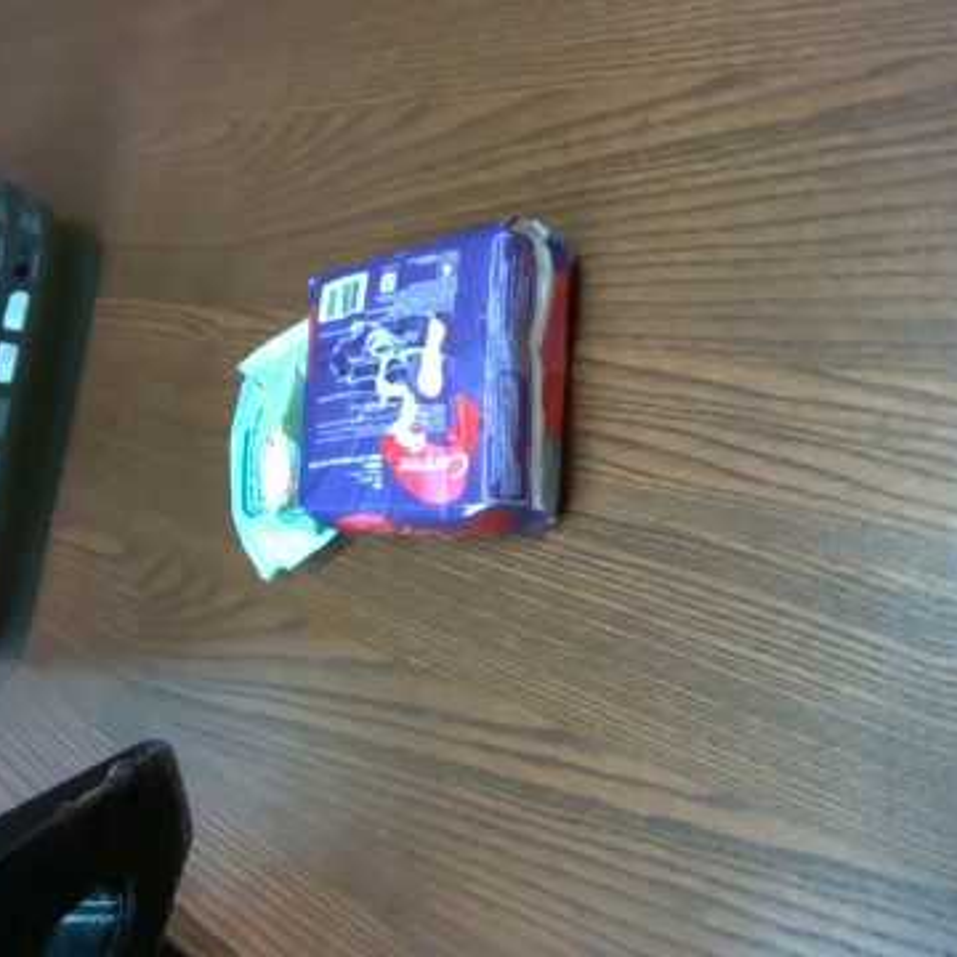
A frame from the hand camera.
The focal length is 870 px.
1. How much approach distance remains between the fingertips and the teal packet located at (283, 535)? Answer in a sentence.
The approach depth from the fingertips to the teal packet located at (283, 535) is about 12.6 inches.
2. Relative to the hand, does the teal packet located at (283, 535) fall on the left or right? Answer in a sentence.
Relative to the end effector, the teal packet located at (283, 535) falls on the left.
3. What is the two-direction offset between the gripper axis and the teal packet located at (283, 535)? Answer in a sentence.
To center the teal packet located at (283, 535) on the tool axis, the gripper moves 6.5 inches left and 5.6 inches down.
